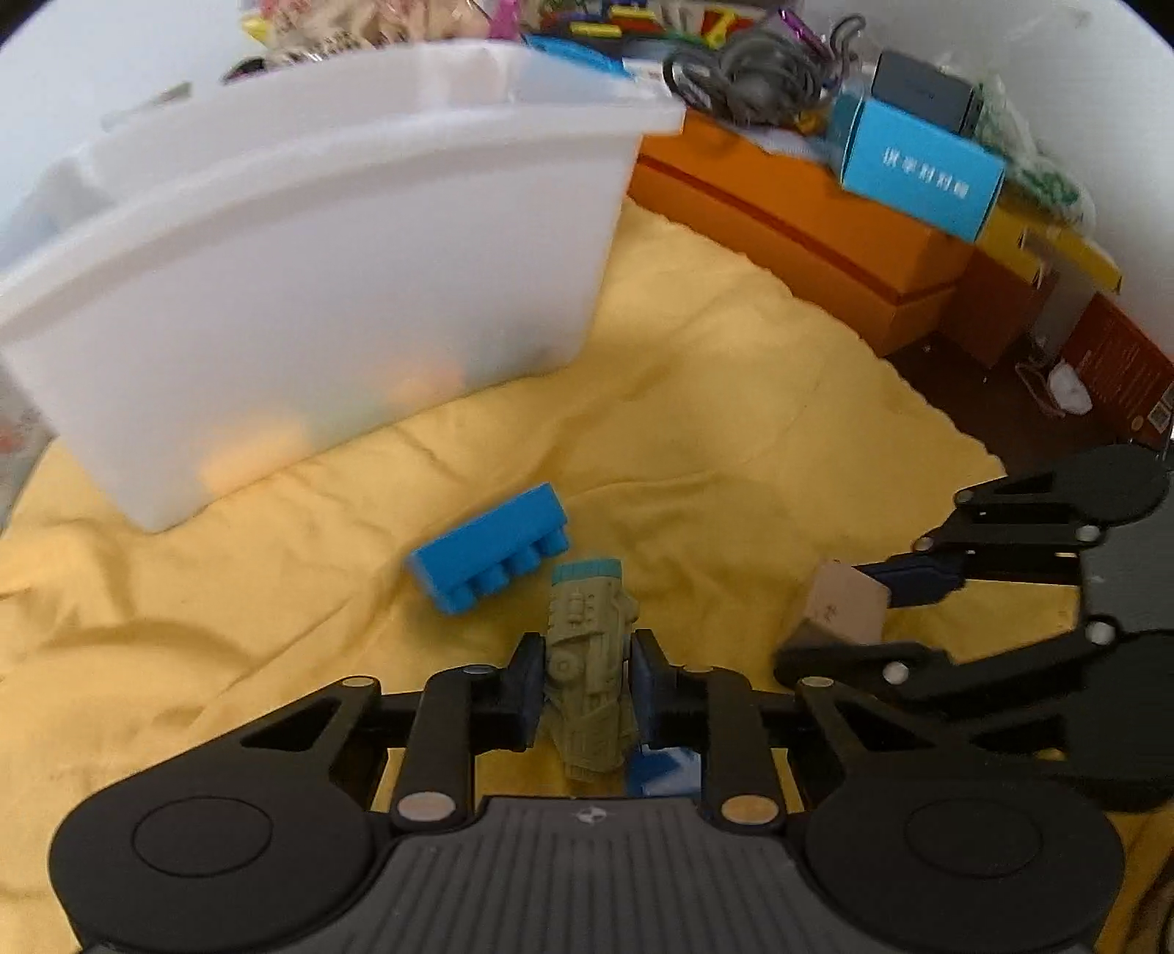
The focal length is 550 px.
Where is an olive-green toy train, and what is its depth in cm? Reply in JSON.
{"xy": [589, 661], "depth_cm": 14.5}
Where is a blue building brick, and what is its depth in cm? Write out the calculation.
Location: (490, 547)
Edge pixels: (423, 589), (564, 512)
Size in the image = sqrt((564 - 423)^2 + (589 - 512)^2) = 161 px
True size: about 5.1 cm
Depth = focal length * true size / size in the image = 550 * 5.1 / 161 = 17.4 cm
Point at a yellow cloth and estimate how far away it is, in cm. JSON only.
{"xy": [698, 412], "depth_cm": 24.4}
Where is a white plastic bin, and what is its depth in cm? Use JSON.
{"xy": [331, 294], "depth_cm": 15.9}
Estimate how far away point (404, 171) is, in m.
0.134
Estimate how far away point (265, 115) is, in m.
0.190
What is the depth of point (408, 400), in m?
0.224
